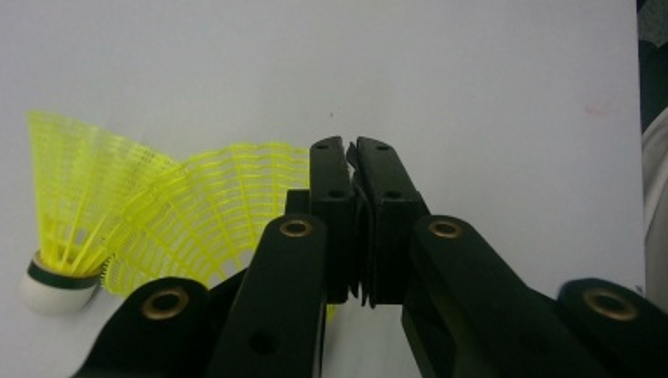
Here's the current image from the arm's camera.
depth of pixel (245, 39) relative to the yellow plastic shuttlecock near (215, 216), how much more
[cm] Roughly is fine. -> About 4 centimeters
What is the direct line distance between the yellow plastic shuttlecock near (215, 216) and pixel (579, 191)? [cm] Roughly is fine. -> About 15 centimeters
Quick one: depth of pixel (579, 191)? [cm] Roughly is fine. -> About 15 centimeters
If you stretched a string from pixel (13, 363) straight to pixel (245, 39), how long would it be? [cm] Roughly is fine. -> About 19 centimeters
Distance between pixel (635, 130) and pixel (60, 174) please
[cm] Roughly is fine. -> About 23 centimeters
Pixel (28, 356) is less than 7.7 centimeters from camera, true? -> No
